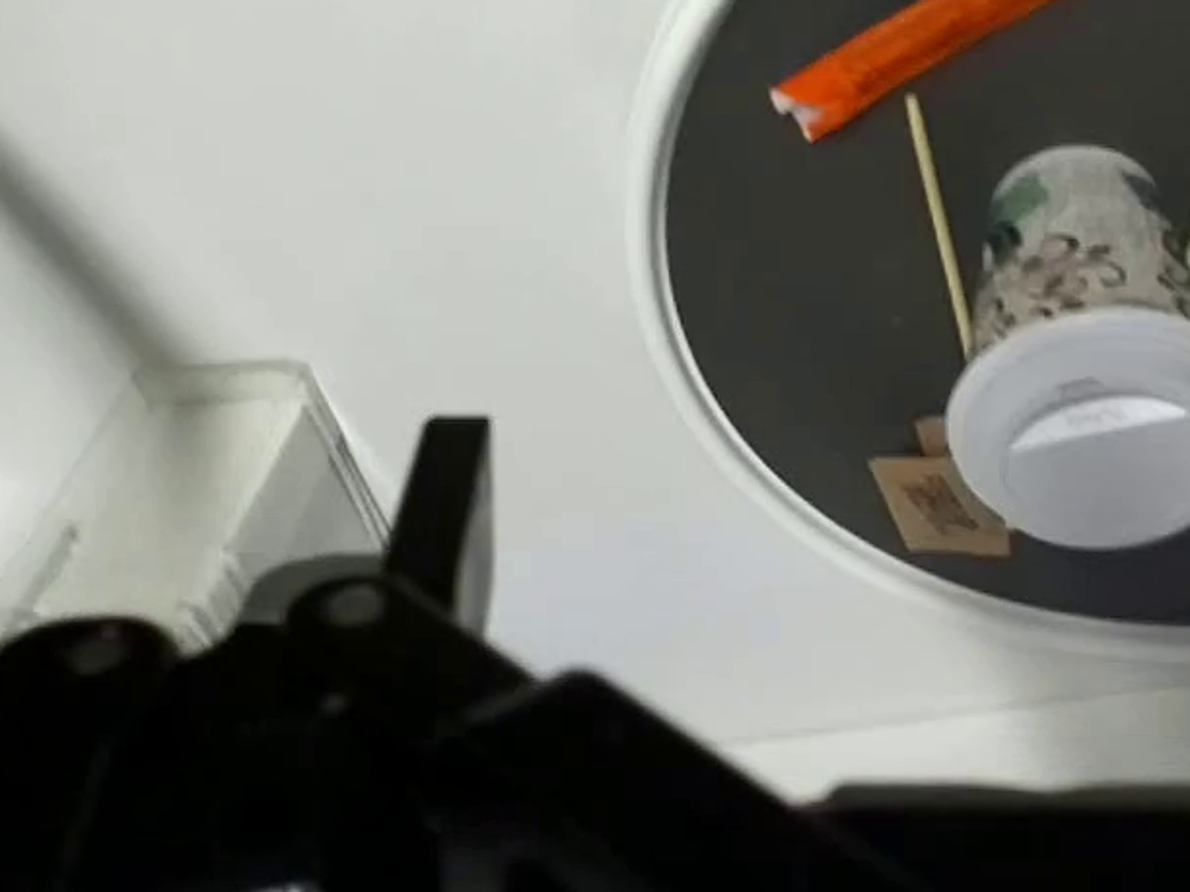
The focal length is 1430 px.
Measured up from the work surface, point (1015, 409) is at 14.3 centimeters.
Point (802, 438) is 1.7 centimeters above the work surface.
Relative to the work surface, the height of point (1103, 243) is 8.2 centimeters.
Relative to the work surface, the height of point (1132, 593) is 2.5 centimeters.
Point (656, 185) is 1.9 centimeters above the work surface.
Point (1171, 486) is 14.3 centimeters above the work surface.
